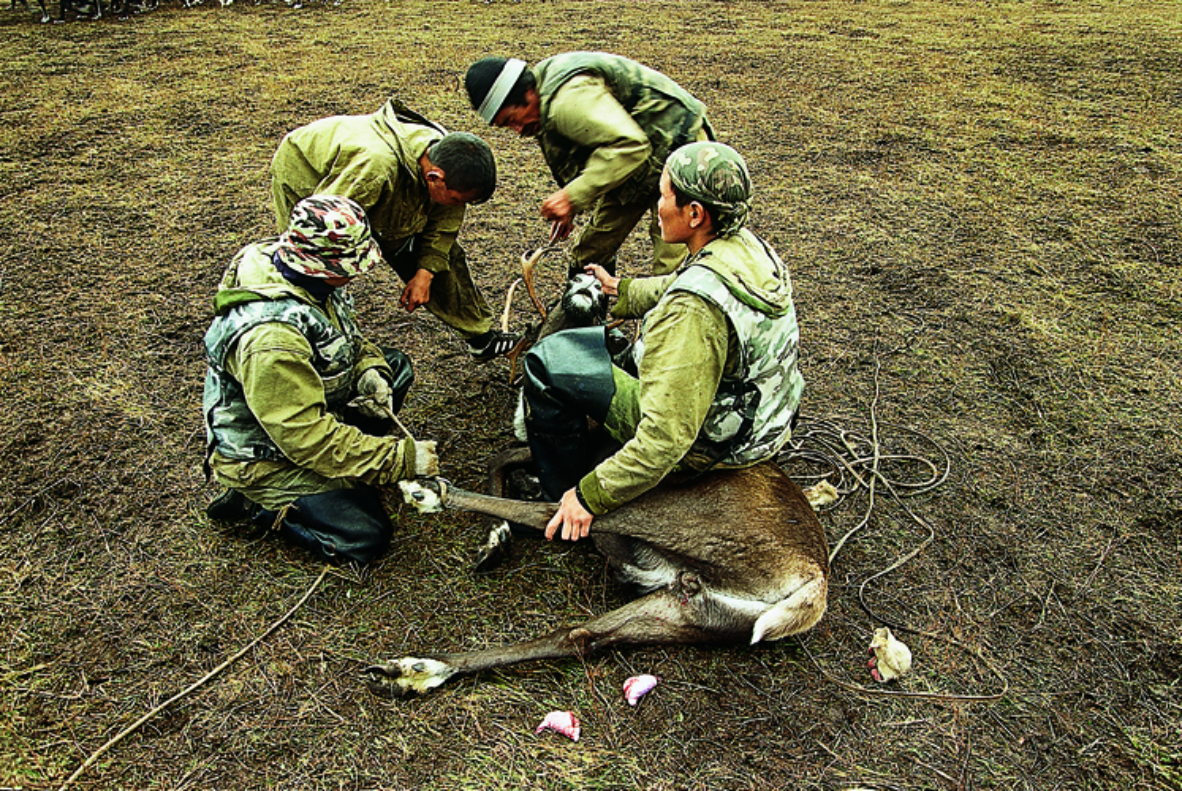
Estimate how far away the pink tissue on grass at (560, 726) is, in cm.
260.9
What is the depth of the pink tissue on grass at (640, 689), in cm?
271.5
